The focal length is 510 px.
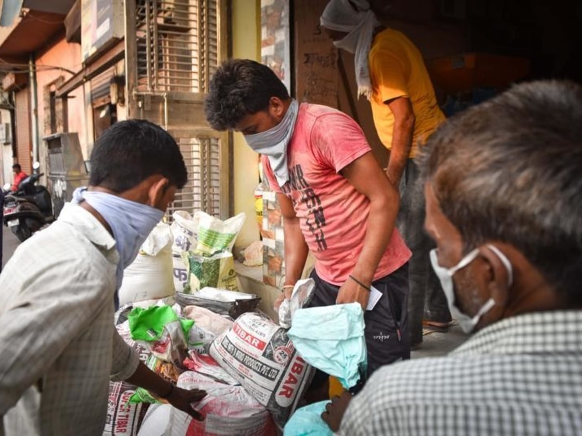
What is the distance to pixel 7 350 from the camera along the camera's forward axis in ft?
3.32

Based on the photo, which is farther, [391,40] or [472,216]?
[391,40]

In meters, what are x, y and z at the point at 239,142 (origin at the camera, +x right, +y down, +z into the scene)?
(-0.53, -0.78, 5.29)

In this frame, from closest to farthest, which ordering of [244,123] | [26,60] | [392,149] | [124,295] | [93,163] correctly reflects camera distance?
[93,163] < [244,123] < [392,149] < [124,295] < [26,60]

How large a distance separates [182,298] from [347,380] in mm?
1999

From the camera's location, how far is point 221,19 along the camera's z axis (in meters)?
5.08

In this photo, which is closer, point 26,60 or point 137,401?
point 137,401

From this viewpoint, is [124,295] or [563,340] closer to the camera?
[563,340]

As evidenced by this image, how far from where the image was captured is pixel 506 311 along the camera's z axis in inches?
30.5

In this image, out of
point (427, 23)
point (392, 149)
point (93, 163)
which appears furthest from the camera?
point (427, 23)

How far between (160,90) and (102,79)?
14.9 feet

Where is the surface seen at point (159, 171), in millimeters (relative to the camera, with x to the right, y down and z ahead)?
(-380, -134, 1476)

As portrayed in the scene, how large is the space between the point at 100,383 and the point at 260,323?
4.28 feet

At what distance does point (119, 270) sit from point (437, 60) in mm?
3881

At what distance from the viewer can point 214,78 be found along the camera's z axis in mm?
2081

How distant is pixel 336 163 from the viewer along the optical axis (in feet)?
6.27

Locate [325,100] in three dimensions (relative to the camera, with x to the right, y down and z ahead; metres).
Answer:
(0.26, -0.92, 4.00)

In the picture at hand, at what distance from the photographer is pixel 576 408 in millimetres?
673

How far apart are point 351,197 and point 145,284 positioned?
7.98ft

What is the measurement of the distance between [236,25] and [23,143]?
1301 cm

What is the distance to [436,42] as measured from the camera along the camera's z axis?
4.92 meters

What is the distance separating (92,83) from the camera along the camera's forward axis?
942 cm

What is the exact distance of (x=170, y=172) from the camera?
151 cm
